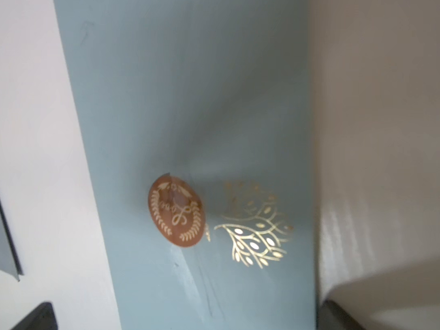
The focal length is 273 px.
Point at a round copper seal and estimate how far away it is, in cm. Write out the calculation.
Position in the image: (175, 211)
Endpoints: (154, 182), (200, 240)
Size in the image = √((200 - 154)² + (240 - 182)²) = 74 px
Real size ≈ 3.1 cm
Depth = focal length × real size / size in the image = 273 × 3.1 / 74 = 11.4 cm
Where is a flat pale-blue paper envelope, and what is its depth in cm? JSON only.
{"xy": [187, 74], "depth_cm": 10.0}
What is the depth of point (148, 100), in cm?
11.2
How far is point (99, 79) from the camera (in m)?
0.122
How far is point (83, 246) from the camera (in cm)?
16.5
